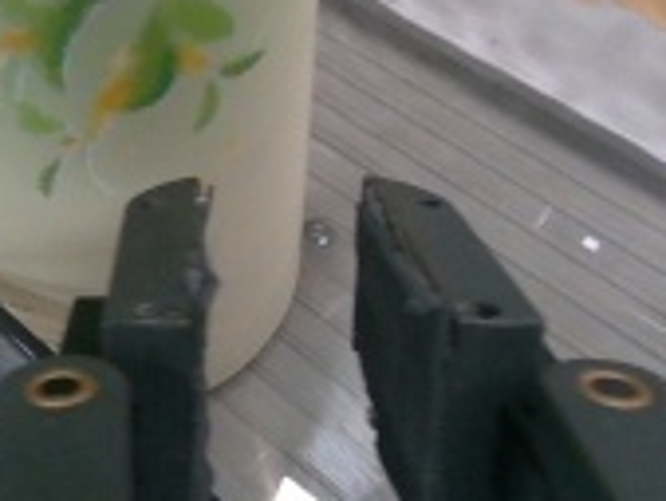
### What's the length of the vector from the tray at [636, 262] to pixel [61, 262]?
15.2 centimeters.

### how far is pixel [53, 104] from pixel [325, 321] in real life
12.1 centimeters.

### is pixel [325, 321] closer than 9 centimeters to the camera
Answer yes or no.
No.

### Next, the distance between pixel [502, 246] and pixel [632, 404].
14.7 centimeters.

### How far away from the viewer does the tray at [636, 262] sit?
21.8 centimeters.

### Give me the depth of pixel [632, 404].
7.2 centimeters.

